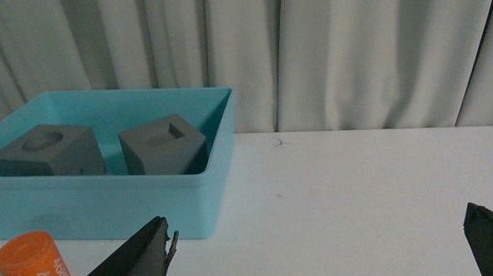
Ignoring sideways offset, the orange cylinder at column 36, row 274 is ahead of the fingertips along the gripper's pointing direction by 14.8 cm.
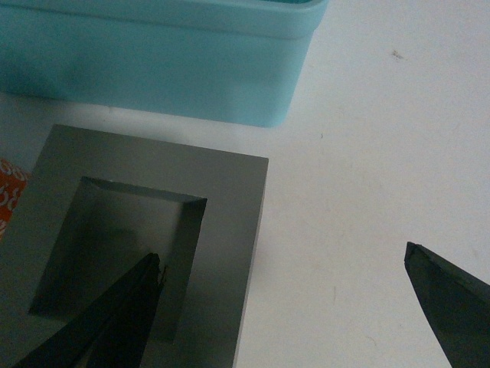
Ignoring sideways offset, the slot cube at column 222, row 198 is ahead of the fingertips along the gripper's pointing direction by 2.1 cm.
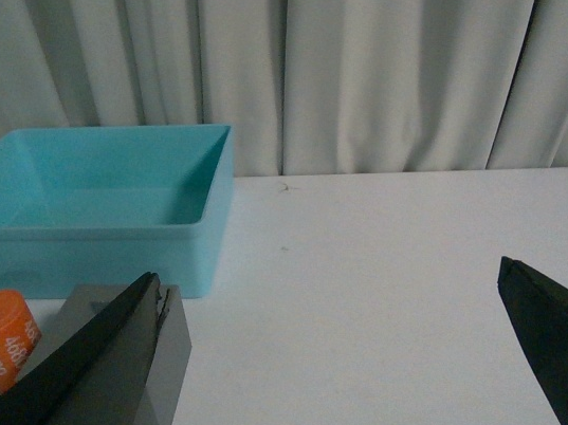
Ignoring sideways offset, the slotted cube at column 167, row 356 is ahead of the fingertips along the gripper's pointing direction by 13.9 cm.
